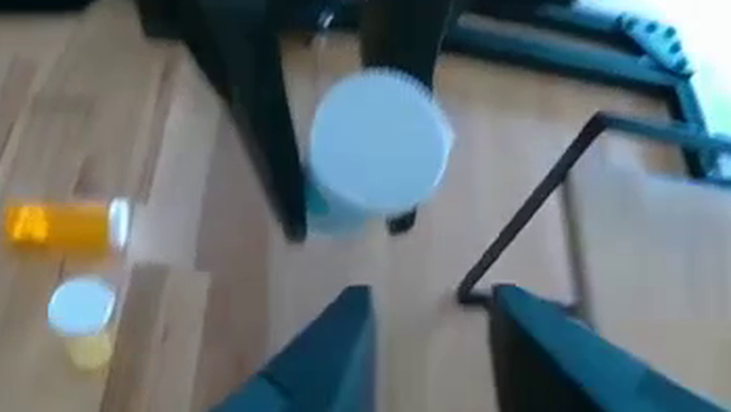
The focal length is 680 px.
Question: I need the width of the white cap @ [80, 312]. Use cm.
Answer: 2.8 cm.

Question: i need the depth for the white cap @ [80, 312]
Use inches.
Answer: 12.0 in.

